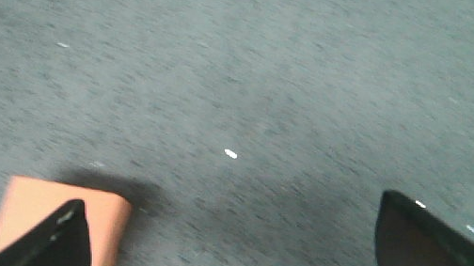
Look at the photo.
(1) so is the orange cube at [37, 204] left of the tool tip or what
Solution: yep
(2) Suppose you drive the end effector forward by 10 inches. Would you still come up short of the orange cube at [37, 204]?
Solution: nope
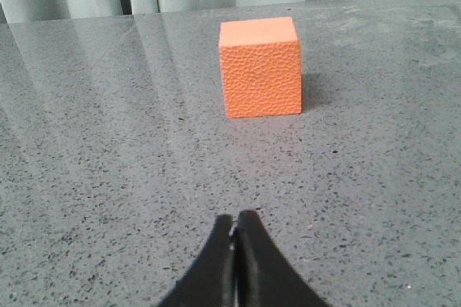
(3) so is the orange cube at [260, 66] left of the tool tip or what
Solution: nope
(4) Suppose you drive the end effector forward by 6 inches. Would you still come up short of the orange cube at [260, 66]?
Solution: yep
